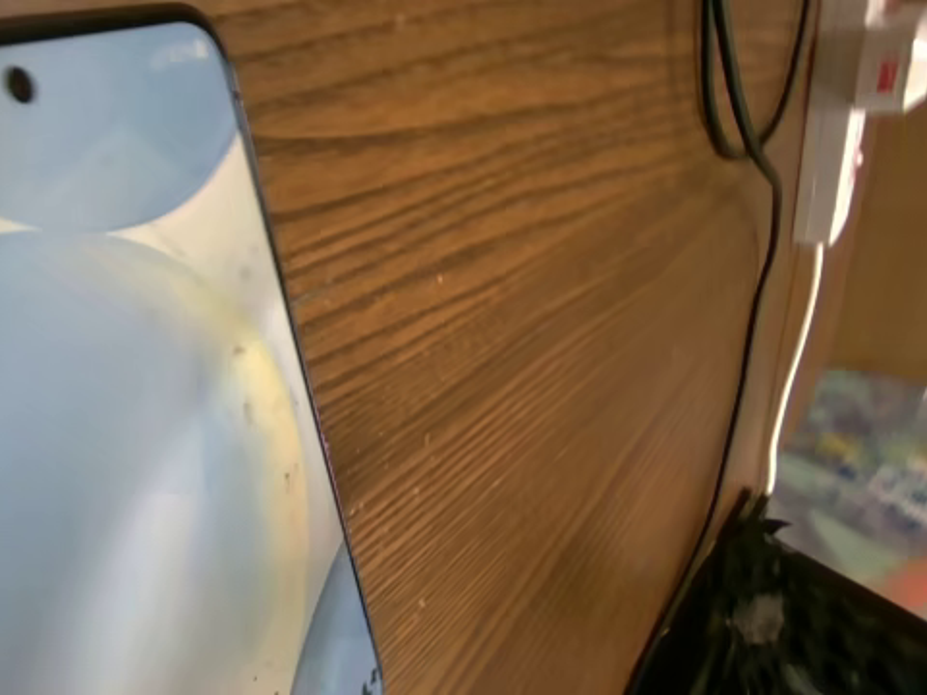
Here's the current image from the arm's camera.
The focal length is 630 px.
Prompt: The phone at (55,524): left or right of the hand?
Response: Left.

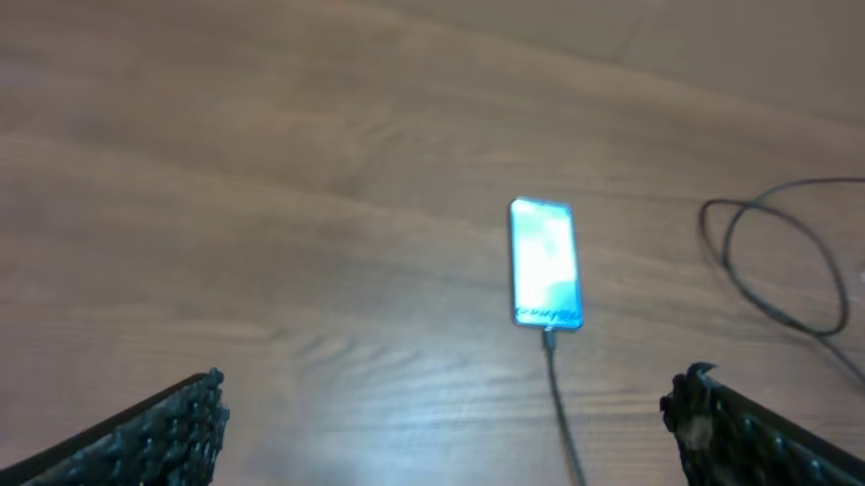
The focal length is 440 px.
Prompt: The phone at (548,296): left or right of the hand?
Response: Right.

